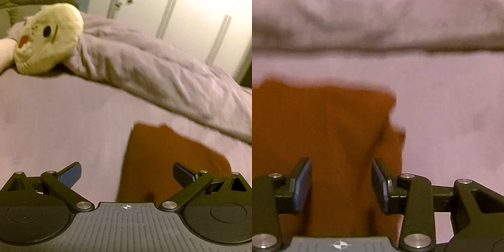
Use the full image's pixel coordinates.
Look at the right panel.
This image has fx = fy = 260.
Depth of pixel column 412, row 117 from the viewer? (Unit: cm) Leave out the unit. 31.3
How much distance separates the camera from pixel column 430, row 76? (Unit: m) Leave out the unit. 0.377
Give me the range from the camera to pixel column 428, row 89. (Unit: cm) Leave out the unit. 35.5
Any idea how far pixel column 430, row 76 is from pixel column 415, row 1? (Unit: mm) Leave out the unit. 149
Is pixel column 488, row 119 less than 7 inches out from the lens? No.
